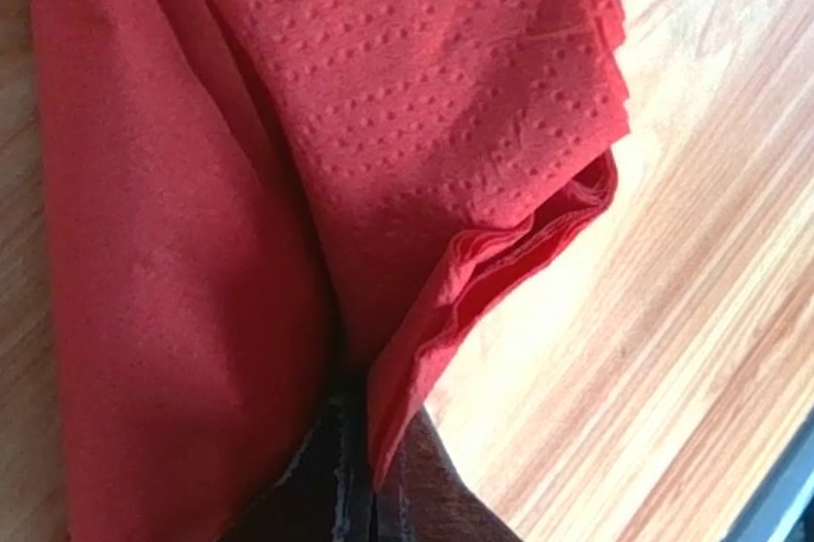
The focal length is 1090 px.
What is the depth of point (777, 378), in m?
0.30
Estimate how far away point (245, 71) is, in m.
0.10
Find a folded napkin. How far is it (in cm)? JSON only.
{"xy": [299, 44], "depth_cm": 9.4}
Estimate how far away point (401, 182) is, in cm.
10.3
